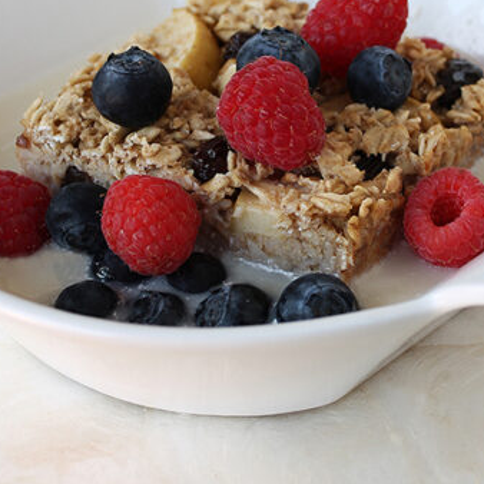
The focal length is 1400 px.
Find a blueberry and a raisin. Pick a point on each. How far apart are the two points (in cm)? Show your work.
Blueberry: at (314, 298), depth: about 26.5 cm
Raisin: at (456, 80), depth: about 31.8 cm
Difference across the image: about 5.7 cm
Depth difference = 31.8 - 26.5 = 5.3 cm
Straight-line distance = sqrt(difference across the image^2 + depth difference^2) = sqrt(5.7^2 + 5.3^2) = 7.8 cm
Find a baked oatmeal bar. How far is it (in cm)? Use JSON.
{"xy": [261, 194], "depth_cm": 28.5}
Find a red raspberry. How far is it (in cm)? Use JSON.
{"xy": [272, 115], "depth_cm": 27.3}
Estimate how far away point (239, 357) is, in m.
0.243
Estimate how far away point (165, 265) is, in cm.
27.6
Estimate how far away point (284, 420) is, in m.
0.276
